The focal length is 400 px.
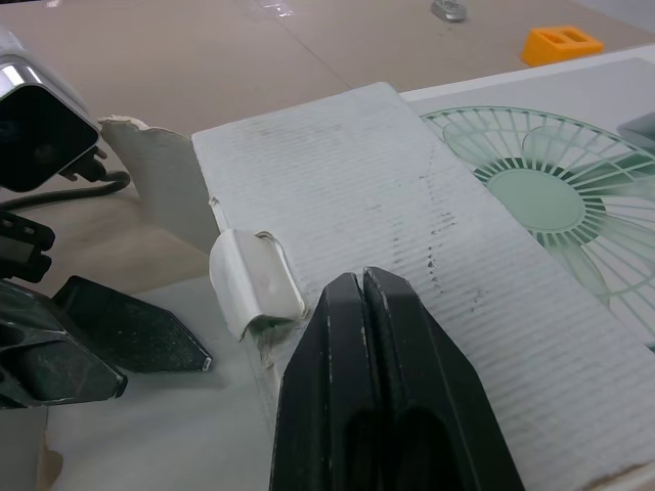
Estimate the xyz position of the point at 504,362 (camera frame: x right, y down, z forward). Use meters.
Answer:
(0.040, 0.026, 0.089)

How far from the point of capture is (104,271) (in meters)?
0.204

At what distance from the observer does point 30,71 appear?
0.130 metres

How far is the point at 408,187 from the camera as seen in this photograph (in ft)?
0.414

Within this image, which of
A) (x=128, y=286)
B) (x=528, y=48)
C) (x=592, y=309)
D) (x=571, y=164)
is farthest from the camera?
(x=528, y=48)

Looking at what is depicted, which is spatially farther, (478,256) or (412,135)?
(412,135)

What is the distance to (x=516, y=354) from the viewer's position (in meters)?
0.091

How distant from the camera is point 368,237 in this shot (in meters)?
0.114

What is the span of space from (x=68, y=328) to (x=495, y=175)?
139mm

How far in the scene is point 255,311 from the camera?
0.093m

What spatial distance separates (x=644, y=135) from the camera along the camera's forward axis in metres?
0.153

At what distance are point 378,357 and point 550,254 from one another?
0.233 ft

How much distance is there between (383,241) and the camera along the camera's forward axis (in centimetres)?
11.3

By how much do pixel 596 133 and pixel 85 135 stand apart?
0.198m

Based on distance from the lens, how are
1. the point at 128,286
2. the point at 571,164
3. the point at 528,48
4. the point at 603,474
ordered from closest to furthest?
the point at 603,474
the point at 571,164
the point at 128,286
the point at 528,48

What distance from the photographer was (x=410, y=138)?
14.1 cm

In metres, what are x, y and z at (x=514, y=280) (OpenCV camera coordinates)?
(0.050, 0.009, 0.104)

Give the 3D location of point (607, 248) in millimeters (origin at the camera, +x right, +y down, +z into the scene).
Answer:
(82, 0, 114)

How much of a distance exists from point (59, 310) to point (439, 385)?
112mm

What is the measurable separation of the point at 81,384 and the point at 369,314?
0.080 metres

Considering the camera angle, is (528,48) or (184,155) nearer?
(184,155)

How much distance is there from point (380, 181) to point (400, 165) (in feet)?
0.035

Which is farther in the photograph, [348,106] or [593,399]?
[348,106]
